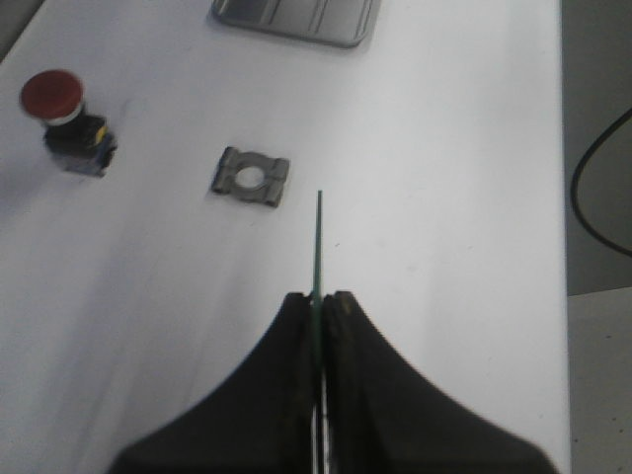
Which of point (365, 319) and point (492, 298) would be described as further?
point (492, 298)

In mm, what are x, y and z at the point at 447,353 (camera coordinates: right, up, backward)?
(87, -92, -323)

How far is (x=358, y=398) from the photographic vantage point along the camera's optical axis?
2.98 inches

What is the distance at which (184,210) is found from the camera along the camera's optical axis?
366 millimetres

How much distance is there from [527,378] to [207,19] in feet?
1.319

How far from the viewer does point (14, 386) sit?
1.002 feet

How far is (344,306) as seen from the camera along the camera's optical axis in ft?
0.362

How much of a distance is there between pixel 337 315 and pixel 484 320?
0.258m

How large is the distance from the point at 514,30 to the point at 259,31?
0.242 metres

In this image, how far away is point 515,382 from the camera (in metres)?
0.316

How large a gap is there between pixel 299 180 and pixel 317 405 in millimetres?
294

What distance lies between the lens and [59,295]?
1.093 feet

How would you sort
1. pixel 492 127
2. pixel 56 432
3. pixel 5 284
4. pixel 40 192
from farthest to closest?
pixel 492 127
pixel 40 192
pixel 5 284
pixel 56 432

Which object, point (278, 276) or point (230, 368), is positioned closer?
point (230, 368)

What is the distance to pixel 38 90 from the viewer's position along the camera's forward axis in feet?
1.038

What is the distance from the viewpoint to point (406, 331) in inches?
12.96

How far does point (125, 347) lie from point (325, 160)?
199 millimetres

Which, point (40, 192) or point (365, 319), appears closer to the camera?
point (365, 319)

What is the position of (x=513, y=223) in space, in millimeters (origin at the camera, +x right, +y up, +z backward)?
(149, -7, -369)

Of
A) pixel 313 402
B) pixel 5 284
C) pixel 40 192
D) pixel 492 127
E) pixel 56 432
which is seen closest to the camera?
pixel 313 402

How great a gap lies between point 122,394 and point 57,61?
0.295 m

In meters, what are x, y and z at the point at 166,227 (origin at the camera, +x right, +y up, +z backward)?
(-0.111, -0.009, -0.359)

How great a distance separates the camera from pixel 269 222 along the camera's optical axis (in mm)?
364
